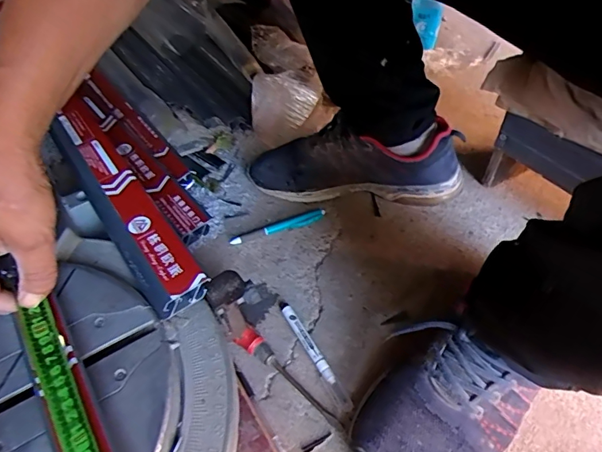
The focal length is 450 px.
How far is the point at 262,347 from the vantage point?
0.470m

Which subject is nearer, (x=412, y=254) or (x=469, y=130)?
(x=412, y=254)

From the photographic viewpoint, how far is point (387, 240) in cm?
59.6

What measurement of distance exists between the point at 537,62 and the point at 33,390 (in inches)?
22.83

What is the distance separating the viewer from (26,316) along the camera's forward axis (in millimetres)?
352

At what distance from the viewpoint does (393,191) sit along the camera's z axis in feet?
2.027

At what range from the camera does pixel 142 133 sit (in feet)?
2.172

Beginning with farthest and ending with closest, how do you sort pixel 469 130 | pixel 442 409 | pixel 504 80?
pixel 469 130
pixel 504 80
pixel 442 409

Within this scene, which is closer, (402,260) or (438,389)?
(438,389)

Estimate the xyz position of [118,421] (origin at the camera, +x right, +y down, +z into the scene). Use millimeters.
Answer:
(-137, 147, 332)

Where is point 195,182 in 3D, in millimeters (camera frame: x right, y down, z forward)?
(-151, -62, 638)

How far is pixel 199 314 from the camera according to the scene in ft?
1.360

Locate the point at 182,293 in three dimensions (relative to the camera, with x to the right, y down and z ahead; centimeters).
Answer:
(-10.5, 6.0, 39.7)

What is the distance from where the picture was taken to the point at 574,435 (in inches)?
16.83

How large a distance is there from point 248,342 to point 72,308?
0.574ft

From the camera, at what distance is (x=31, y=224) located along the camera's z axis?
1.058 ft

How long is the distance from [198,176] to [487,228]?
1.316 ft

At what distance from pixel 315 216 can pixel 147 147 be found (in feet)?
0.867

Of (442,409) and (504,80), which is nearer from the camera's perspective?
(442,409)

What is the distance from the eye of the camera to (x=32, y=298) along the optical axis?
0.353 meters

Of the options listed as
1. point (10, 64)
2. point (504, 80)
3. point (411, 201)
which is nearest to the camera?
point (10, 64)

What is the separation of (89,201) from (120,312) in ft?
0.547

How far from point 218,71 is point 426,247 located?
1.538ft
